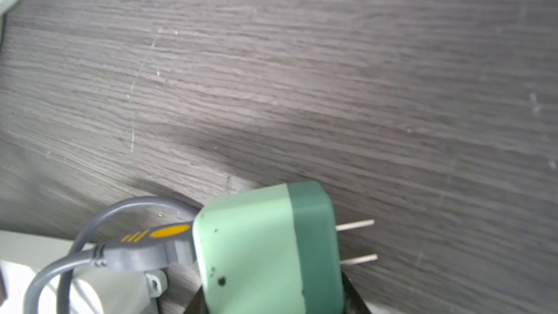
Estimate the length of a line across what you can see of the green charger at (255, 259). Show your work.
Actual size: about 4.2 cm
Opposite edges: (199, 268), (338, 248)
Size in the image = sqrt((338 - 199)^2 + (268 - 248)^2) = 140 px
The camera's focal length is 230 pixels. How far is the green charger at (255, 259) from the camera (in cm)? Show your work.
Distance from the camera = focal length * actual size / size in the image = 230 * 4.2 / 140 = 6.9 cm
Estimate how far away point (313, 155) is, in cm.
9.0
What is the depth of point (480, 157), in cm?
7.2
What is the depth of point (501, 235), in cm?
7.4
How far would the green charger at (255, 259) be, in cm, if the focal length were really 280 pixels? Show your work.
Distance from the camera = focal length * actual size / size in the image = 280 * 4.2 / 140 = 8.4 cm
